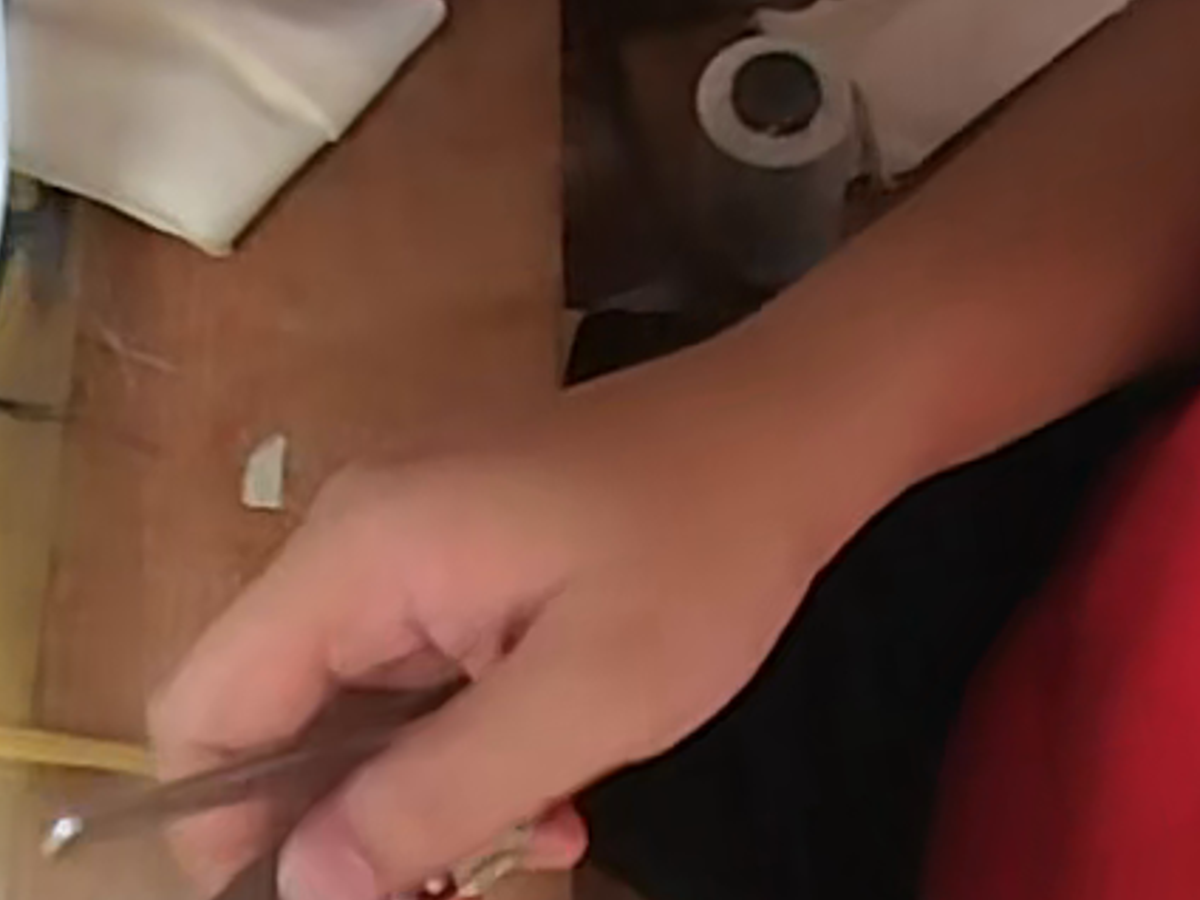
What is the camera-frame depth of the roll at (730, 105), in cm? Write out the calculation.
Opposite edges: (695, 102), (853, 102)
True size across the line of sight: about 5.9 cm
Size in the image = 853 - 695 = 158 px
Focal length: about 1770 px
Depth = focal length * true size / size in the image = 1770 * 5.9 / 158 = 66.1 cm
